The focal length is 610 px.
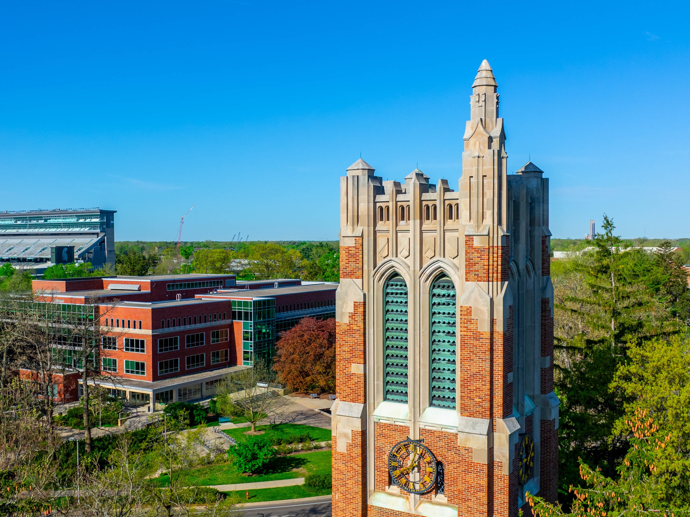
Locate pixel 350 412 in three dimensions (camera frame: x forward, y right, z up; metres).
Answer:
(19.19, 0.14, -4.84)

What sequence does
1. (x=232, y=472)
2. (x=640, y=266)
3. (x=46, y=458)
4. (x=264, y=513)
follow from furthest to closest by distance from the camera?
(x=640, y=266) > (x=232, y=472) > (x=264, y=513) > (x=46, y=458)

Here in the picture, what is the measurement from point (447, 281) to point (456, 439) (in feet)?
14.9

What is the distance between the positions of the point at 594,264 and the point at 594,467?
48.1 ft

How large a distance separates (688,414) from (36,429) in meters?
39.6

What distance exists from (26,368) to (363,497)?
53.7 m

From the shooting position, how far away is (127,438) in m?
39.8

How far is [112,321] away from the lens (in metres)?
69.1

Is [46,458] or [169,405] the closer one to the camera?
[46,458]

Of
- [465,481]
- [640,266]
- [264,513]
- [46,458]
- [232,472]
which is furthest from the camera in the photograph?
[640,266]

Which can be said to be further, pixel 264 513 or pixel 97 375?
pixel 97 375

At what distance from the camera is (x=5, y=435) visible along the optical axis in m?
35.9

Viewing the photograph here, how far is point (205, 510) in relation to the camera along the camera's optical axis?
29089 mm

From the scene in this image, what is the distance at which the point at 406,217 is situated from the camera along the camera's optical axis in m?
18.8

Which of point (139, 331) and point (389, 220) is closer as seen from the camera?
point (389, 220)

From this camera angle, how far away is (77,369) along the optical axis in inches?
2527

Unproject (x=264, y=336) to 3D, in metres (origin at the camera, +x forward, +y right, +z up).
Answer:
(75.70, -10.18, -9.73)

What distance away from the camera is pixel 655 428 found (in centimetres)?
2139

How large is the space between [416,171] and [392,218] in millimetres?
1585

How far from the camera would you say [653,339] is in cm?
3478

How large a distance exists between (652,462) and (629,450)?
4.03m

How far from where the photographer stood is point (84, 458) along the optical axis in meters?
41.0

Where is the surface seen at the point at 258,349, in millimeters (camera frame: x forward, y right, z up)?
(75154, -10766, -11341)
